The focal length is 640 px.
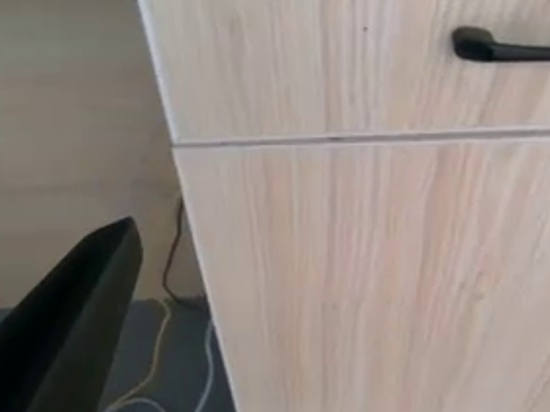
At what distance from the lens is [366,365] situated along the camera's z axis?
61.2cm

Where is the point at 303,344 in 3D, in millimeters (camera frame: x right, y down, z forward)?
(27, 126, 576)

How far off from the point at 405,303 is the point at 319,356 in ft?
0.357

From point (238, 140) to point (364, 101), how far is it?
79 millimetres

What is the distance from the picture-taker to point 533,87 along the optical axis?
0.373 m

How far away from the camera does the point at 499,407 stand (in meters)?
0.696

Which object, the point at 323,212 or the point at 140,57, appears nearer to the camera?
the point at 323,212

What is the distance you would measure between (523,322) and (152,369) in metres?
0.796

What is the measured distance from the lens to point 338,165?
0.412m

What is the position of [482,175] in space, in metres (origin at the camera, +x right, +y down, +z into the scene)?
(0.140, -0.021, 0.424)

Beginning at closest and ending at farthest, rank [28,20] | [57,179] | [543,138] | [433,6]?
[433,6]
[543,138]
[28,20]
[57,179]

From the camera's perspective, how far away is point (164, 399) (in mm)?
1154

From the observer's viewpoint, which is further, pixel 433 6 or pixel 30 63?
pixel 30 63

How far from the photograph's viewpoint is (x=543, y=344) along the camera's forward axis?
0.595 meters

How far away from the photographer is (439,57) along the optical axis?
356 mm

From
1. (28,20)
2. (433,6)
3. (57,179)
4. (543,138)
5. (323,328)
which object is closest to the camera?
(433,6)

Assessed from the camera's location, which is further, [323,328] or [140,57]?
[140,57]

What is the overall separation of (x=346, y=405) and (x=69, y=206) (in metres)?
0.658

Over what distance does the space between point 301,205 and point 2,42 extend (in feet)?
2.092

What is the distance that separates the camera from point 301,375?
0.621 meters

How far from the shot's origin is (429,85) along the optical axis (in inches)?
14.52

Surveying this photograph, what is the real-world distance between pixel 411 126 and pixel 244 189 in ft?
0.378

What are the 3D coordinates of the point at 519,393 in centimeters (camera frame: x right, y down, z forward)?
(27.1, 20.8, 67.3)
